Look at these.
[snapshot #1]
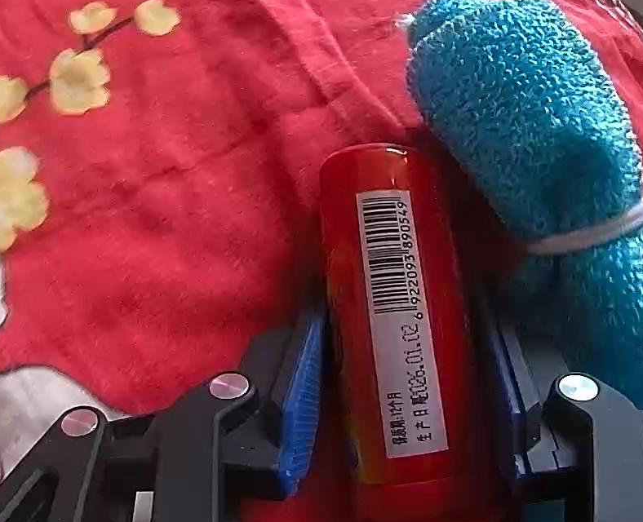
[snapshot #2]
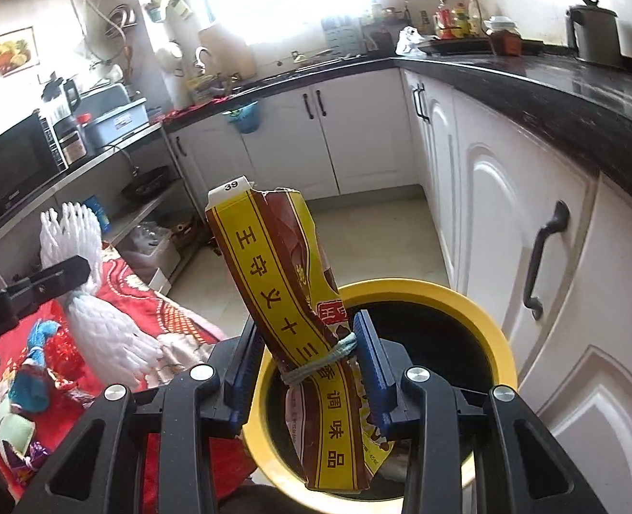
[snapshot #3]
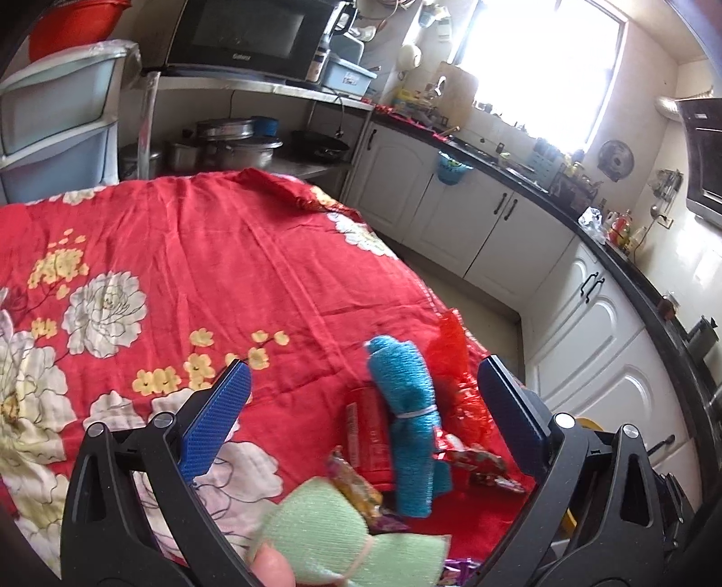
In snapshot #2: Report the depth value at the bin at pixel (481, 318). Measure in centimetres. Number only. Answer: 27.1
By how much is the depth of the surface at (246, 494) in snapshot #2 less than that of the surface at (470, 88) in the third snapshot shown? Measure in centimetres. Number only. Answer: 118.2
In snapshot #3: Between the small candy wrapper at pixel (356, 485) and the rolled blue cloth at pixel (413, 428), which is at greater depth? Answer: rolled blue cloth
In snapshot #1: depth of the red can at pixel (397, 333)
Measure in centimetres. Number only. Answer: 9.8
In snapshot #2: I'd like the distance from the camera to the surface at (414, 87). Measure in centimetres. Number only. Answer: 86.6
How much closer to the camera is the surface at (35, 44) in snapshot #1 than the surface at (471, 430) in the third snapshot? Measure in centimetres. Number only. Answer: 8.3
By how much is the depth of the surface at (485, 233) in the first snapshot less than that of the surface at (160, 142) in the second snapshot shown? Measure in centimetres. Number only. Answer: 129.7
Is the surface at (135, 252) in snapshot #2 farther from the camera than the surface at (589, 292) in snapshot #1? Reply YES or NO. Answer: YES
